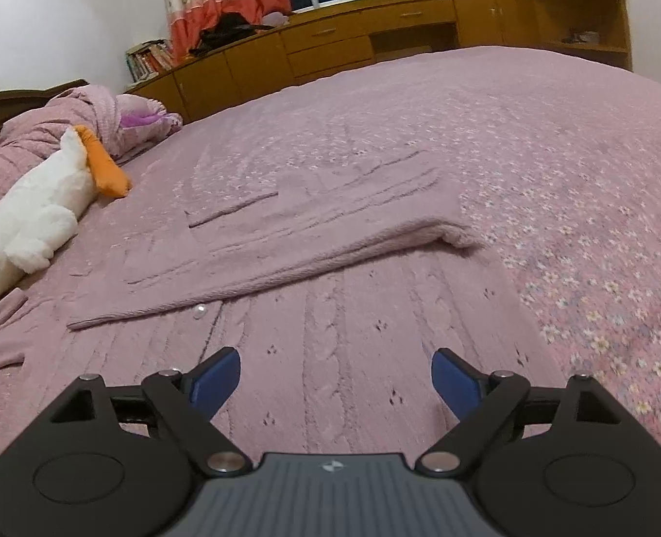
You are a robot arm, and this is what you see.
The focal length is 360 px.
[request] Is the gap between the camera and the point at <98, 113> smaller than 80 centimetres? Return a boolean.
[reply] false
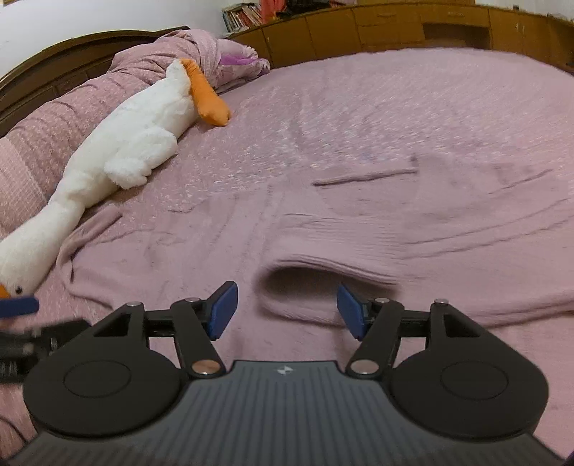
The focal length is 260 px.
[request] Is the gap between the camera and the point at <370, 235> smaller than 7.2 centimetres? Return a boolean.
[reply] false
